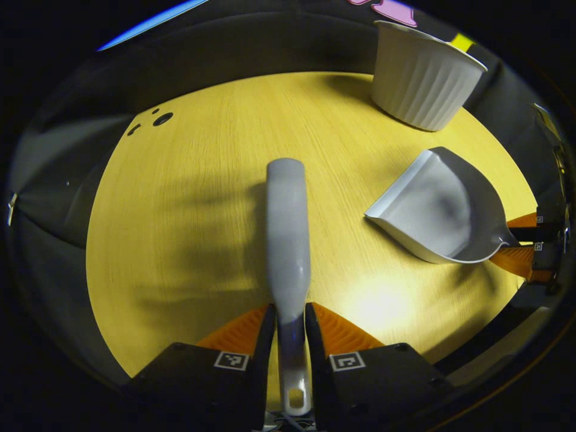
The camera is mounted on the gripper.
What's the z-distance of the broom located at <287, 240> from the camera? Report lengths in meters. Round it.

Approximately 0.12 m.

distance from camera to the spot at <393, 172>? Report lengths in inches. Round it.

9 in, roughly.

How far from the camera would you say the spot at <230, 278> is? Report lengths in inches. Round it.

About 7 in.

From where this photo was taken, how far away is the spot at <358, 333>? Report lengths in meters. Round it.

Roughly 0.08 m.

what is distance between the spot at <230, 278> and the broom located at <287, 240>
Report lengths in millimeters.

Approximately 101 mm.

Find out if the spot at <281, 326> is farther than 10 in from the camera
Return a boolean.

false

